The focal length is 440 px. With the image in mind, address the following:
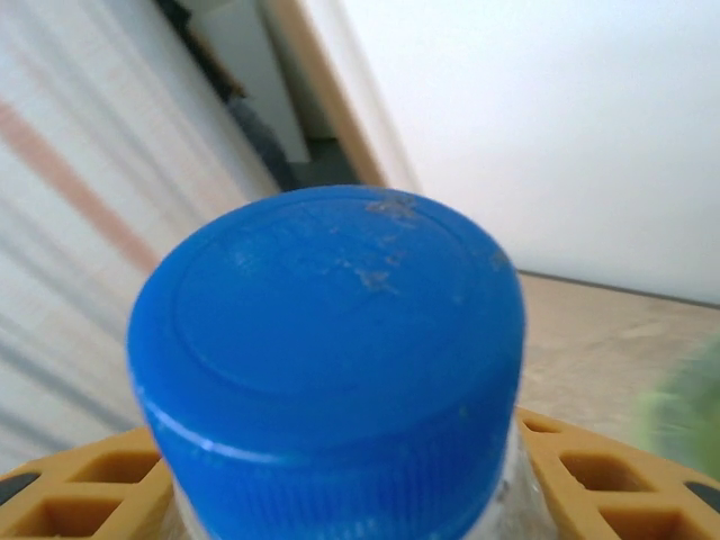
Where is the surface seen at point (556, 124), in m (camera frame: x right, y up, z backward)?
(0.223, 0.160, -0.493)

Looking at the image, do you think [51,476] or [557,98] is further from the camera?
[557,98]

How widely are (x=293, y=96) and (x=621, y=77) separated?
10.213 ft

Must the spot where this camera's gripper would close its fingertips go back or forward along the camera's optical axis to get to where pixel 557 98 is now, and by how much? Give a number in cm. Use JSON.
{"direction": "forward", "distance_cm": 37.6}

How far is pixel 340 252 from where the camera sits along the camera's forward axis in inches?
2.39

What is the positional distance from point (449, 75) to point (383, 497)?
0.558 m

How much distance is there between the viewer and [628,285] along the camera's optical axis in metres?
0.605

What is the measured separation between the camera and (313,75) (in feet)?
2.152

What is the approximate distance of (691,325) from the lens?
522 millimetres

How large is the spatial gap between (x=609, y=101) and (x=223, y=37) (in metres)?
3.233

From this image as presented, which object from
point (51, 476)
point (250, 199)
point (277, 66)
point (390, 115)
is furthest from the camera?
point (277, 66)

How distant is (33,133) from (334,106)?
423 mm

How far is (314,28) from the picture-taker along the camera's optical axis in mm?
593

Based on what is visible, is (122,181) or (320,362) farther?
(122,181)

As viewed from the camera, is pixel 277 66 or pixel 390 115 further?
pixel 277 66

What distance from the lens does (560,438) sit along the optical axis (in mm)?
73

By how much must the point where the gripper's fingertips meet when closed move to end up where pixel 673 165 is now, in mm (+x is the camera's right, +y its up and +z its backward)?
(323, 138, -356)

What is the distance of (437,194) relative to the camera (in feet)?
2.318

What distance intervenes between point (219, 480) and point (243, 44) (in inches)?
135.31

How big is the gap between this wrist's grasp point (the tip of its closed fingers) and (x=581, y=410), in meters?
0.508

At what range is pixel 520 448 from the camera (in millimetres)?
70

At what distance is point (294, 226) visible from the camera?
65 millimetres

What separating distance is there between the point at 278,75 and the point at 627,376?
9.960ft

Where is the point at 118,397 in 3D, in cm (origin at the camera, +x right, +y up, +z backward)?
(-40.6, -22.2, -74.9)

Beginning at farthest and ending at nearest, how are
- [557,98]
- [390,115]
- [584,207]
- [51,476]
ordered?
1. [390,115]
2. [584,207]
3. [557,98]
4. [51,476]

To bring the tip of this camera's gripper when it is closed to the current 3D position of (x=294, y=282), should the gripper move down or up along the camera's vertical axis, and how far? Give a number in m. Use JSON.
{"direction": "up", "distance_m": 0.032}

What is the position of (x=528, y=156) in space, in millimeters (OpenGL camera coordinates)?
(213, 137, -550)
